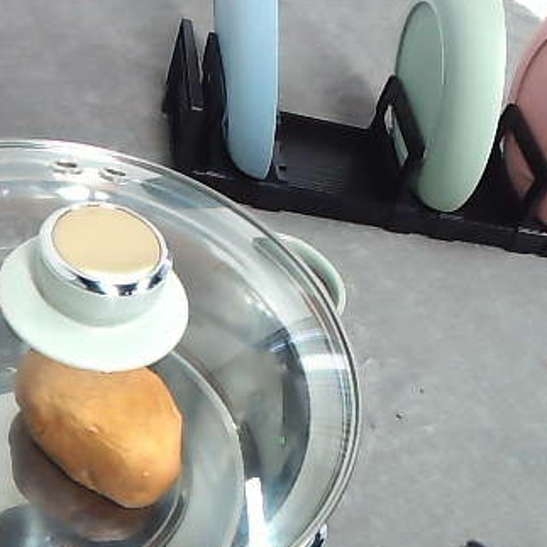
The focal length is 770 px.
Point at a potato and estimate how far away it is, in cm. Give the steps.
Pixel: (107, 425)
Endpoints: (24, 421), (179, 444)
Size in the image = sqrt((179 - 24)^2 + (444 - 421)^2) = 157 px
Real size: about 7.5 cm
Depth = focal length * real size / size in the image = 770 * 7.5 / 157 = 36.8 cm
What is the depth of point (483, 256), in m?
0.692
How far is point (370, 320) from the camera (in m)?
0.594
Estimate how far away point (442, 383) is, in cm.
57.4
